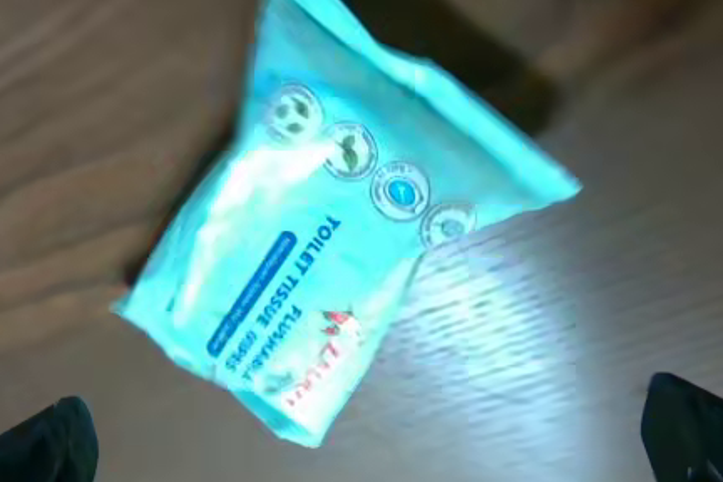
Would the hand remain short of the pale teal wrapper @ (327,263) following a 1 inch forward move along its axis? Answer yes or no. -> Yes
